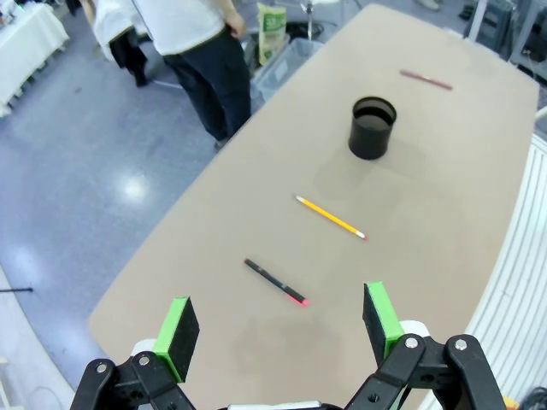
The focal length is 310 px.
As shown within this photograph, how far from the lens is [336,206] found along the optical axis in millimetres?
570

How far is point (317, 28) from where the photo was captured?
217.5 cm

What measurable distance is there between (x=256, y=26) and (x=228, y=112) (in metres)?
1.373

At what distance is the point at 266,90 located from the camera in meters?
1.737

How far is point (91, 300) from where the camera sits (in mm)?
1572

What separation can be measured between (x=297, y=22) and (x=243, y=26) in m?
1.463

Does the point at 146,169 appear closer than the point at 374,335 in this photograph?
No

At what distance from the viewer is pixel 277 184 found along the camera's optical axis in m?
0.603

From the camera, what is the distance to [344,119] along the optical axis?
64.3cm

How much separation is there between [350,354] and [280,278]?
0.588 ft

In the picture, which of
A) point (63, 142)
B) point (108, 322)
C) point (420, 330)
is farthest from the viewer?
point (63, 142)

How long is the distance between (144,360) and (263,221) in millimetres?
486

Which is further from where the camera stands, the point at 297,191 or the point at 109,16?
the point at 109,16

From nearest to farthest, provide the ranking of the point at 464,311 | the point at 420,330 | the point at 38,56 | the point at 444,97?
the point at 420,330 → the point at 464,311 → the point at 444,97 → the point at 38,56

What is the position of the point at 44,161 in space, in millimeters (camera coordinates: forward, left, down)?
(2100, 1945, -432)

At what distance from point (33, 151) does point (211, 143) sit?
1.846 meters

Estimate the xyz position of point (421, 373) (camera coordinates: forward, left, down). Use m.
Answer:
(0.085, -0.049, 0.054)

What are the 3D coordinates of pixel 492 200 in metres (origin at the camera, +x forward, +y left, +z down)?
(0.524, -0.447, -0.024)

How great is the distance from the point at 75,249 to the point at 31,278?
1.633ft

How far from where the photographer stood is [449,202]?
53.9 cm

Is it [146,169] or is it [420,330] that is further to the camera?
[146,169]

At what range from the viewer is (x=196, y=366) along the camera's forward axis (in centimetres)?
48.9

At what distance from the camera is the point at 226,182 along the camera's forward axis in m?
0.622
